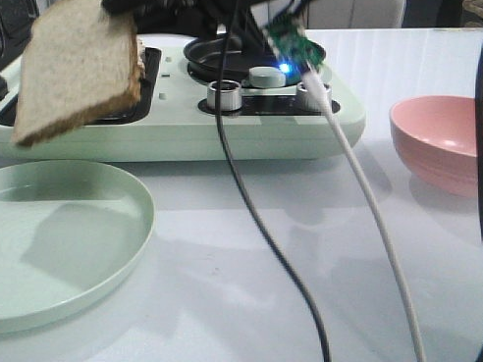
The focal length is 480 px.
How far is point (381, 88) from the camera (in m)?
0.673
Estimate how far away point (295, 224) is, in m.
0.391
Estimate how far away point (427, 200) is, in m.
0.419
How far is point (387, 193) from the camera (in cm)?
43.2
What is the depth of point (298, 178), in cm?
45.8
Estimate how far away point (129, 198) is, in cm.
40.6
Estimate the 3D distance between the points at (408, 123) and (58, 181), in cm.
34.2
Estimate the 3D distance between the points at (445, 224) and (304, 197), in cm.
11.3
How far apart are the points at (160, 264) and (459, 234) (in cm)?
23.2
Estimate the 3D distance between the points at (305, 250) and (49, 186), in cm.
22.9
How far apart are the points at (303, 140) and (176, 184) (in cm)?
12.3
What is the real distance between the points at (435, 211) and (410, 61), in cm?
45.1
